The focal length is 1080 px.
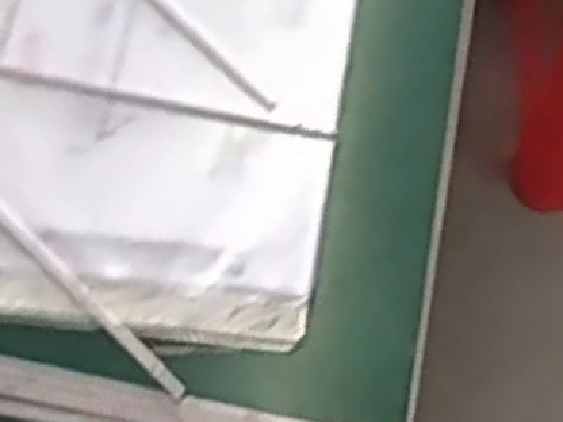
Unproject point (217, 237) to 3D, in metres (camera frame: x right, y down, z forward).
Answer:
(-0.033, 0.014, 0.597)

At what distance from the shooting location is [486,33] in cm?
122.7

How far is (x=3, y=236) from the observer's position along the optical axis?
614 millimetres

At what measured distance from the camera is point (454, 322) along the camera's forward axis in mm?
1170

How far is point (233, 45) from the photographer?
24.82 inches

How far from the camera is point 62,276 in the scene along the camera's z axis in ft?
1.98

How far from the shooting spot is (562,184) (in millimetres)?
1241

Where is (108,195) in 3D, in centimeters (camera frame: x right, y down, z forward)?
(-9.3, -1.0, 61.6)

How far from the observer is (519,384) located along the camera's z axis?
45.84 inches

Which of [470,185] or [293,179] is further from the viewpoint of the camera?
[470,185]

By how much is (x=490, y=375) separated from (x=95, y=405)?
0.66 m

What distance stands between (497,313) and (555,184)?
0.586ft

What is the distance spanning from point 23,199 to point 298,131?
153 mm

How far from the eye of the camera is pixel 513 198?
50.04 inches

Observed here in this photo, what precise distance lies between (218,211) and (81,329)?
0.09m

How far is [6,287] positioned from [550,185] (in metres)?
0.79

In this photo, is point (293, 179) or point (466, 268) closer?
point (293, 179)

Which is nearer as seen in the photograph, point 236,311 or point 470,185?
point 236,311

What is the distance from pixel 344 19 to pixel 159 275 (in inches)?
7.08

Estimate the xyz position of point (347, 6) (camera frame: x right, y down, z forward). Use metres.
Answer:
(0.039, -0.121, 0.632)

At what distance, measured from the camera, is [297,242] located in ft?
1.95
